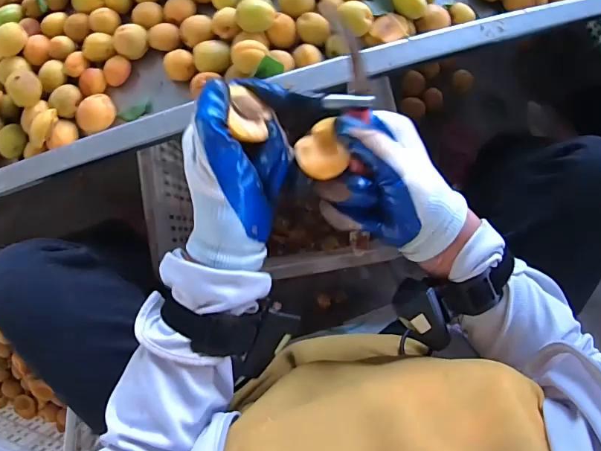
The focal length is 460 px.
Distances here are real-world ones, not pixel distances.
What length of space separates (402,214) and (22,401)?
81.6 centimetres

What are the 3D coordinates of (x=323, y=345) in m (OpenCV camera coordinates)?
(0.027, 0.124, 0.463)

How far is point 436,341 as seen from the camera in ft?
1.25

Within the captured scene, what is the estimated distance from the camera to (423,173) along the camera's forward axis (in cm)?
32.9

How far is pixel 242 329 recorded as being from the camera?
0.35m

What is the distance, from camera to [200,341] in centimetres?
33.6

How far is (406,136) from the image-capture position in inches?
13.21

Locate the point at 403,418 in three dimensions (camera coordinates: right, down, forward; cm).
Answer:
(7.2, 12.6, 27.7)

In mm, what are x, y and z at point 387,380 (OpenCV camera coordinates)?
(69, 118, 332)

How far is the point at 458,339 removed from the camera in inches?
16.89

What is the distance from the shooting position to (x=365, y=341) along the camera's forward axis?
18.64 inches

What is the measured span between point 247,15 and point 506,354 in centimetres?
40.8

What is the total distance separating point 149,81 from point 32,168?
0.551 ft

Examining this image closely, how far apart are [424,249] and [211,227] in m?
0.17

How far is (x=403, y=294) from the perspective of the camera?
1.217ft

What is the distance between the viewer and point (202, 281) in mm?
325

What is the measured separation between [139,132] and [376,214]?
24.5 cm
